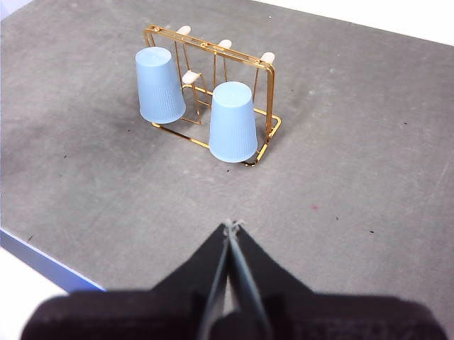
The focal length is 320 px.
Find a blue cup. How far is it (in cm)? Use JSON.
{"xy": [161, 102], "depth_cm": 51.8}
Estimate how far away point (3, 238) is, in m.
0.493
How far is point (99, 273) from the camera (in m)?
0.461
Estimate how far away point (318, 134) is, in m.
0.593
